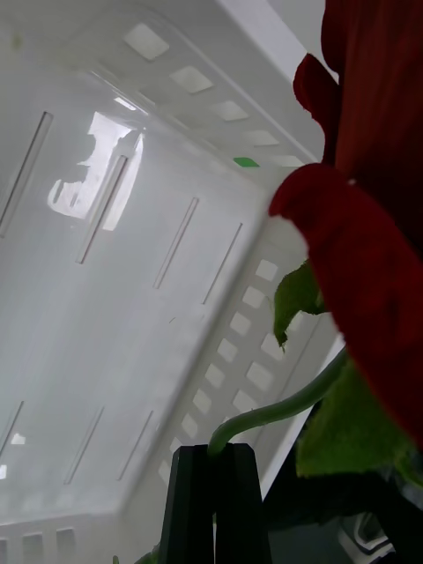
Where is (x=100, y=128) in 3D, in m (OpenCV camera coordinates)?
(-0.064, -0.094, 0.208)

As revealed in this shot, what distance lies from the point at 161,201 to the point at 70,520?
0.276 meters

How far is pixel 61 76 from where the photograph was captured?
0.628ft

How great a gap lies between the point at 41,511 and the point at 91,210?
24.6cm

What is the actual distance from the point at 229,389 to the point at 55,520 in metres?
0.183

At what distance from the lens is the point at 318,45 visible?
0.899 ft

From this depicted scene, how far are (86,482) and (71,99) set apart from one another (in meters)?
0.292

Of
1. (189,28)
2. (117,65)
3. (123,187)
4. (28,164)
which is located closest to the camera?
(189,28)

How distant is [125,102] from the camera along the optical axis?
0.210m

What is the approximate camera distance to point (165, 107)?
0.204 metres

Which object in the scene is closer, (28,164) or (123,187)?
(28,164)

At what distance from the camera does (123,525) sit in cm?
30.8

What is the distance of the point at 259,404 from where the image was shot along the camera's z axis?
10.11 inches

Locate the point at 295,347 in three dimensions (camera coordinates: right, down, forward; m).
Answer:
(0.064, 0.046, 0.249)

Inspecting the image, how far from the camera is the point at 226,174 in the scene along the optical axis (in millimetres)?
261

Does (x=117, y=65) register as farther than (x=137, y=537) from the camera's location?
No

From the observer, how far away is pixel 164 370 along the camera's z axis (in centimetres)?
29.6
